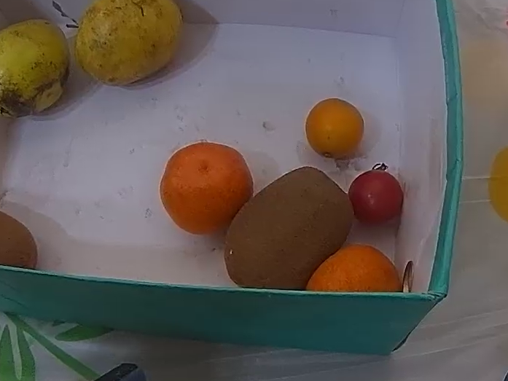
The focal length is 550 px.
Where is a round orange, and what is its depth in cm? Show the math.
Pixel: (207, 181)
Edge pixels: (164, 207), (246, 166)
Span in pixels = sqrt((246 - 164)^2 + (207 - 166)^2) = 92 px
Physical span ≈ 4.6 cm
Distance = focal length * physical span / span in pixels = 550 * 4.6 / 92 = 27.5 cm
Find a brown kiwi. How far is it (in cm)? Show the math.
Pixel: (292, 224)
Edge pixels: (249, 199), (319, 265)
Span in pixels = sqrt((319 - 249)^2 + (265 - 199)^2) = 96 px
Physical span ≈ 4.6 cm
Distance = focal length * physical span / span in pixels = 550 * 4.6 / 96 = 26.4 cm
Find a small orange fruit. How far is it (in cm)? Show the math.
Pixel: (357, 266)
Edge pixels: (318, 268), (395, 268)
Span in pixels = 395 - 318 = 77 px
Physical span ≈ 3.4 cm
Distance = focal length * physical span / span in pixels = 550 * 3.4 / 77 = 24.3 cm
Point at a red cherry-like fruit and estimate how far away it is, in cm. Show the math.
Pixel: (377, 197)
Edge pixels: (363, 173), (388, 222)
Span in pixels = sqrt((388 - 363)^2 + (222 - 173)^2) = 55 px
Physical span ≈ 2.7 cm
Distance = focal length * physical span / span in pixels = 550 * 2.7 / 55 = 27.0 cm
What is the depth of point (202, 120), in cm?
30.6
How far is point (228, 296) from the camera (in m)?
0.170
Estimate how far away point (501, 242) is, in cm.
28.8
